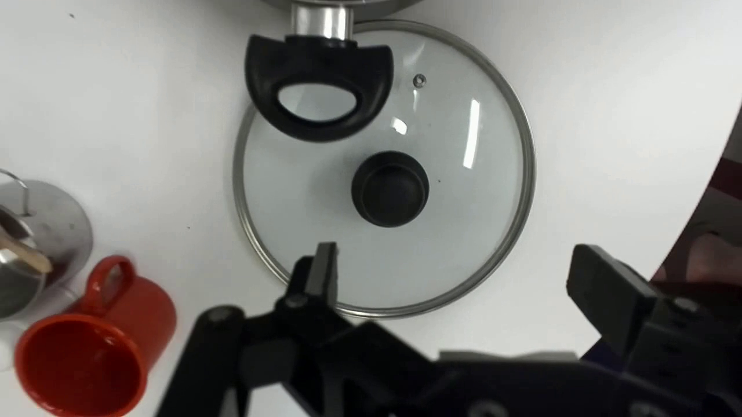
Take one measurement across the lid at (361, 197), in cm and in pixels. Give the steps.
Actual size ≈ 25.3 cm
Edges: (270, 269), (507, 84)
Apparent size = √((507 − 270)² + (269 − 84)²) = 301 px
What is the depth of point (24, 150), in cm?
34.3
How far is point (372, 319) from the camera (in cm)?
39.4
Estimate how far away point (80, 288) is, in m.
0.367
